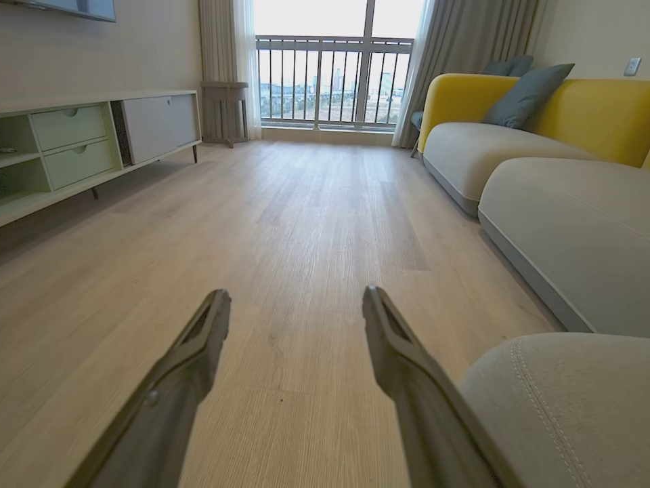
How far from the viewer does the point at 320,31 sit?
3429mm

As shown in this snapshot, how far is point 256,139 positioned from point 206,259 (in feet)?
8.575

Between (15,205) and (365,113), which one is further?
(365,113)

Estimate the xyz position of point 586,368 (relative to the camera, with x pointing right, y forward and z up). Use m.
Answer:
(0.255, 0.344, -0.121)

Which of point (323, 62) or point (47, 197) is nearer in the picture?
point (47, 197)

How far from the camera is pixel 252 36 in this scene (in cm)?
330.4

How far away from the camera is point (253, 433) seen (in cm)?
62.8

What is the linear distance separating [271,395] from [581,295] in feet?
2.509

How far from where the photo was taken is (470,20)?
2.946 metres

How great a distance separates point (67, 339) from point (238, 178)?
61.16 inches

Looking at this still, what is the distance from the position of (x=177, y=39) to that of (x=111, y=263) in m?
2.421

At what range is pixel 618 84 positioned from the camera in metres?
1.573

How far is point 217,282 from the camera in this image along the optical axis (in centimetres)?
107.2

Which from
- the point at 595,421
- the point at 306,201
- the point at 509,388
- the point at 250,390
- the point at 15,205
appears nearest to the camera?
the point at 595,421

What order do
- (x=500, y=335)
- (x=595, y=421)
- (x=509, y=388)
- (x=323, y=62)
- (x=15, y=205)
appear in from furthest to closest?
(x=323, y=62)
(x=15, y=205)
(x=500, y=335)
(x=509, y=388)
(x=595, y=421)

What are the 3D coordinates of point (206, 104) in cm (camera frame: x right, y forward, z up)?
(-116.1, 315.9, 137.0)

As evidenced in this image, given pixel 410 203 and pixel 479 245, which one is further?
pixel 410 203

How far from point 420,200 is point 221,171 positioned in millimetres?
1364

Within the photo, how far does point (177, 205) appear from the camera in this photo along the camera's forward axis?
169.1cm

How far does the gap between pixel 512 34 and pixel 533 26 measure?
0.166m

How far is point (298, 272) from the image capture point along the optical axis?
117.0 centimetres

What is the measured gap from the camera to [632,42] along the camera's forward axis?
6.225ft

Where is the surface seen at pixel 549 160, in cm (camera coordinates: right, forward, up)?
(84.3, 132.5, 31.6)
